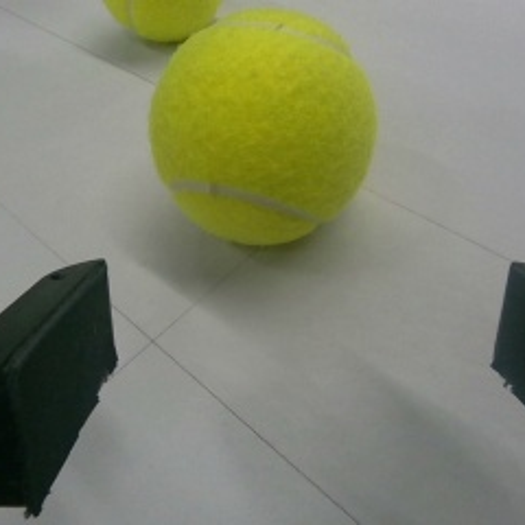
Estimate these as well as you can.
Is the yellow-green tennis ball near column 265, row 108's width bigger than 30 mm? yes
